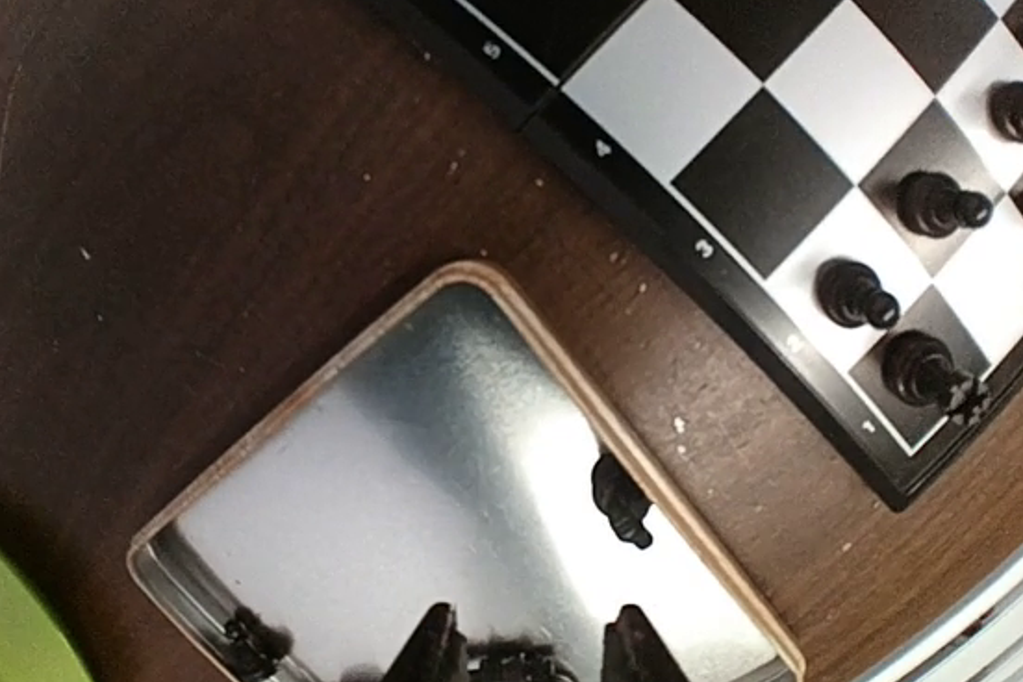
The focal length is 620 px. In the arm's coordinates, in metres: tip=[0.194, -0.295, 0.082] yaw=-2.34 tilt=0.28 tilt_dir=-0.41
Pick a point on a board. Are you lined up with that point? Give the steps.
Board: pixel (740, 39)
Going straight down, the gripper lands at: (561, 463)
Offset right in the picture ≈ 0.041 m
Offset up in the picture ≈ 0.106 m
Picture right, in the arm's axes = (cos(yaw), sin(yaw)) = (cos(-2.34), sin(-2.34)) = (-0.696, -0.718)
Picture up, in the arm's axes = (-sin(yaw), cos(yaw)) = (0.718, -0.696)
Move = offset right * picture right + offset up * picture up = 0.041 * (-0.696, -0.718) + 0.106 * (0.718, -0.696) = (0.048, -0.103) m
New position = tip + move = (0.194, -0.295) + (0.048, -0.103) = (0.242, -0.398) m
Length of the move = sqrt(0.048^2 + (-0.103)^2) = 0.114 m
Lined up (within 0.02 m)? 0.114 >= 0.02, so no
